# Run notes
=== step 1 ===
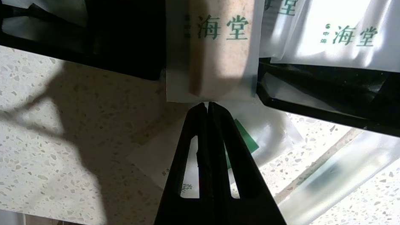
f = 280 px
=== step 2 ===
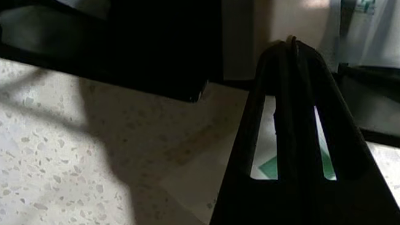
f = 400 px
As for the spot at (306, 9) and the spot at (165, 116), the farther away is the spot at (165, 116).
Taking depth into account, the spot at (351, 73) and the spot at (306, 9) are 39 mm apart.
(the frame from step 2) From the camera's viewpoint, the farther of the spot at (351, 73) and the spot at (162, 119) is the spot at (162, 119).
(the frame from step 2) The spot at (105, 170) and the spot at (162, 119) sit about 44 mm from each other.
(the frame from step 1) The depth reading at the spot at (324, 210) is 209 mm.
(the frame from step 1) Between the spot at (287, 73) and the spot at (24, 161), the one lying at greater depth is the spot at (24, 161).
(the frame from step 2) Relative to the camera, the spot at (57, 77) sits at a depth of 186 mm.
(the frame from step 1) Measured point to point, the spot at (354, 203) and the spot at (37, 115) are 239 mm apart.
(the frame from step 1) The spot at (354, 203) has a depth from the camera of 218 mm.
